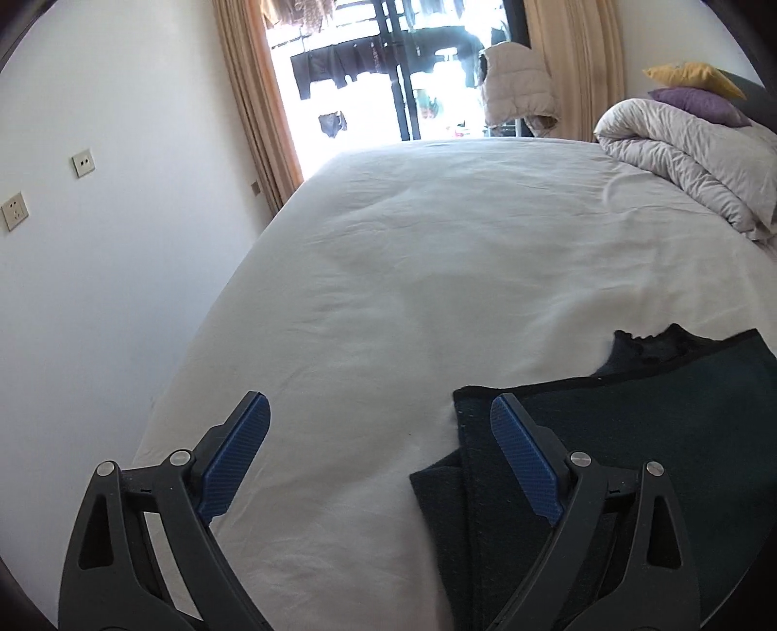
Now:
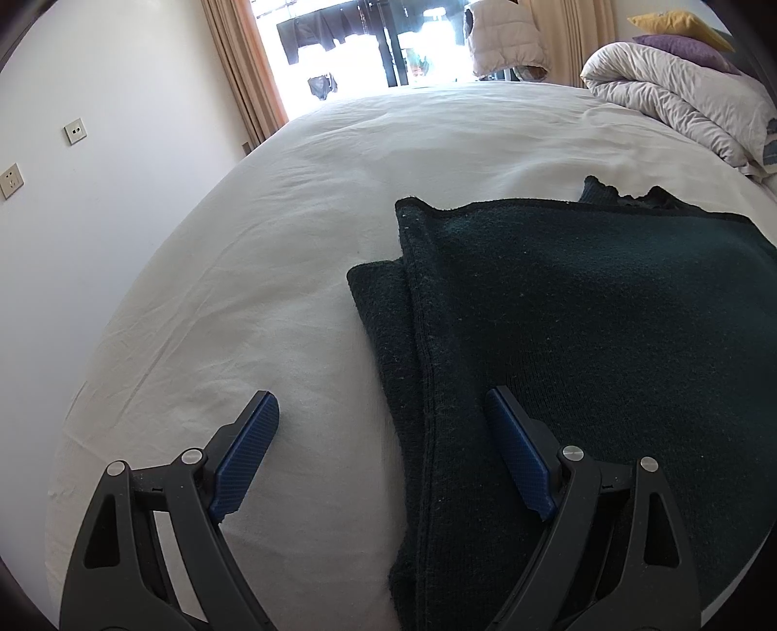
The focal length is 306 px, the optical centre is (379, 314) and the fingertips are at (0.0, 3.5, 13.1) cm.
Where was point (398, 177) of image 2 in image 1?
[438, 321]
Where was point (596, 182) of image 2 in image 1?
[624, 337]
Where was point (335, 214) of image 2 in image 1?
[379, 375]
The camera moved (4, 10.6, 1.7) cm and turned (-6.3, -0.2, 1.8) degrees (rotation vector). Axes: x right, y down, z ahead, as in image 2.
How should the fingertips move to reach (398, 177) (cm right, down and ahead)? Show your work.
In image 1: (438, 321)
Lens distortion: too large to triangulate
Depth by eye ≈ 27.8 cm
Right of the camera ≈ 1.9 cm
Down from the camera ≈ -13.4 cm
Offset = (right, down, depth) - fingertips = (1.9, -13.4, 27.8) - (0.0, 3.5, 13.1) = (1.9, -16.9, 14.7) cm
If I closed now, would that point be between the fingertips? no
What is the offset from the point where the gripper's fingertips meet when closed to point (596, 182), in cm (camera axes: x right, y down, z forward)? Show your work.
In image 1: (624, 337)
Lens distortion: too large to triangulate
Depth by eye ≈ 21.0 cm
Right of the camera ≈ 20.2 cm
Down from the camera ≈ -12.3 cm
Offset = (right, down, depth) - fingertips = (20.2, -12.3, 21.0) - (0.0, 3.5, 13.1) = (20.2, -15.8, 7.9) cm
If I closed now, would that point be between the fingertips? no
